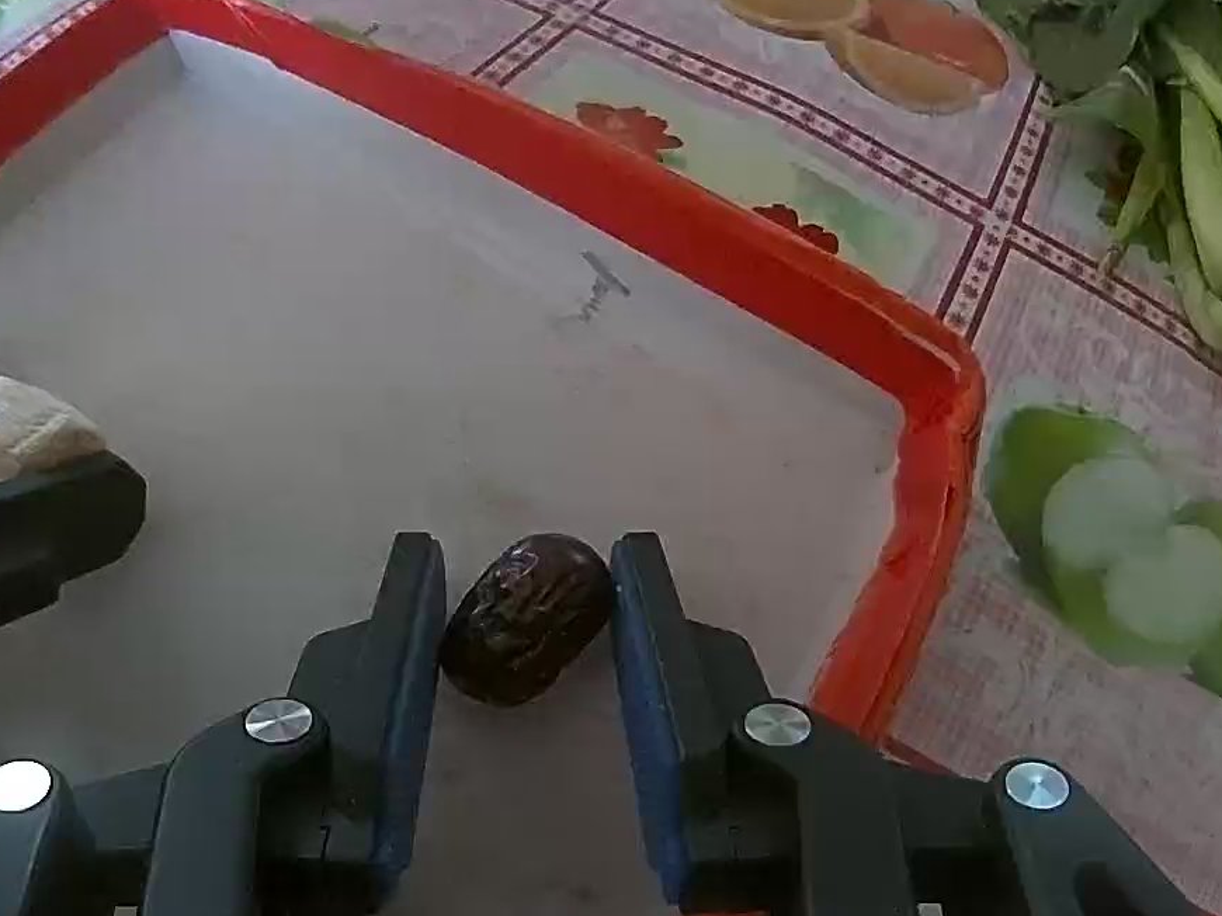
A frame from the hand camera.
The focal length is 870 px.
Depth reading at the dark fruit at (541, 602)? 11 cm
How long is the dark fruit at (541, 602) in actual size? 3 cm
